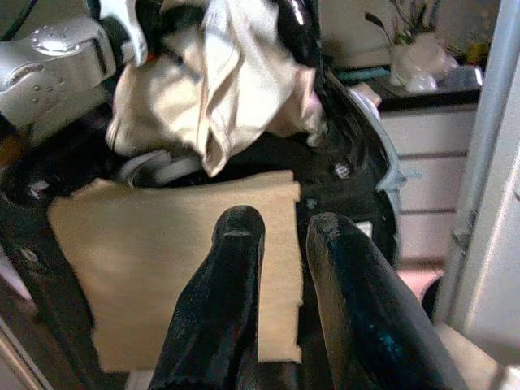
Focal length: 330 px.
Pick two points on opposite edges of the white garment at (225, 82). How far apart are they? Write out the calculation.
Actual size: about 26.8 cm
Edges: (108, 131), (291, 55)
Apparent size = sqrt((291 - 108)^2 + (131 - 55)^2) = 198 px
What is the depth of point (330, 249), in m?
0.076
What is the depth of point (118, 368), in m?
0.521
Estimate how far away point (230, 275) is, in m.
0.068
